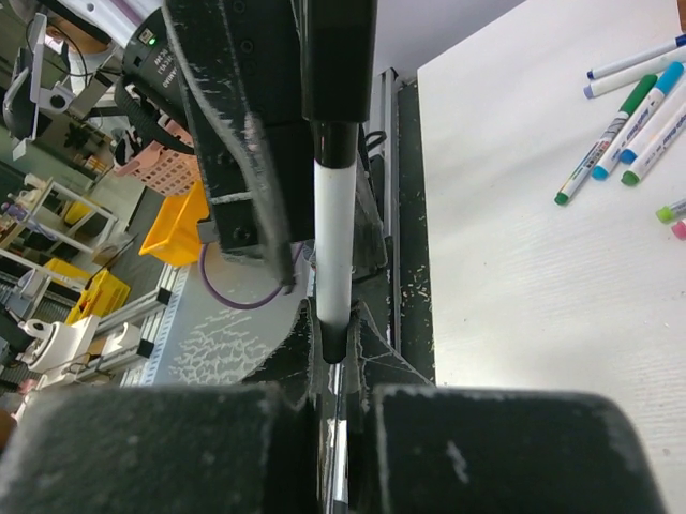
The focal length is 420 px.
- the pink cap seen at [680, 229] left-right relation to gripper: Right.
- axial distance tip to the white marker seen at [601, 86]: 300mm.
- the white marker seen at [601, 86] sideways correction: Right by 253mm.
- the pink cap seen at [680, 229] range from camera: 297mm.
